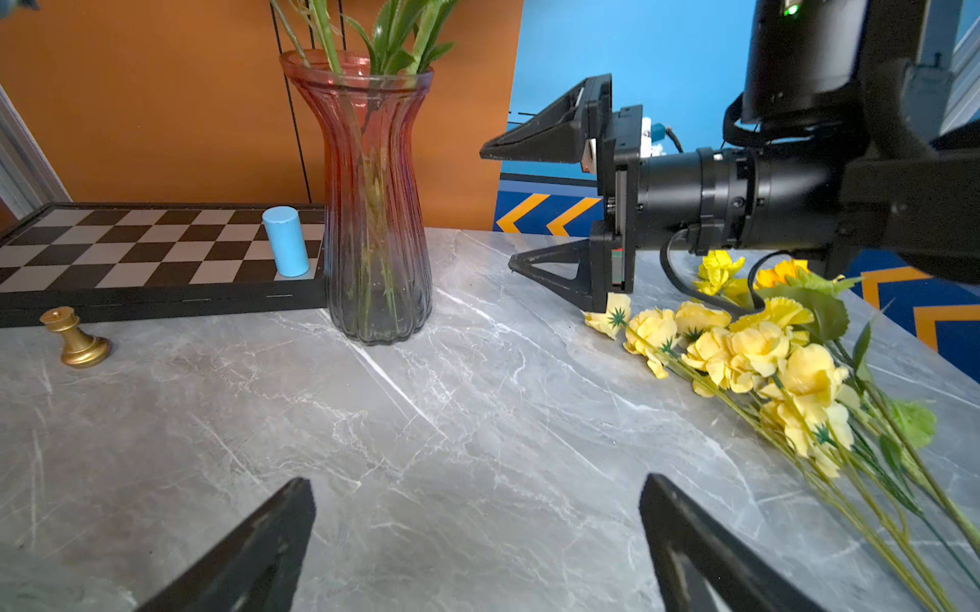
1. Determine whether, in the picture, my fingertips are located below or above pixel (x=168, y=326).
below
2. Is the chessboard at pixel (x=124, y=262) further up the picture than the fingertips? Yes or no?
yes
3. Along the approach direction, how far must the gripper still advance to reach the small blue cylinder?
24.3 centimeters
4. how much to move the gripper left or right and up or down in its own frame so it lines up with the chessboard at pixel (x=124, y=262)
left by 34.3 centimeters and down by 3.0 centimeters
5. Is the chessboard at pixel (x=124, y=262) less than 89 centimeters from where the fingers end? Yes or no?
yes
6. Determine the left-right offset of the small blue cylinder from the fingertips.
left by 17.8 centimeters
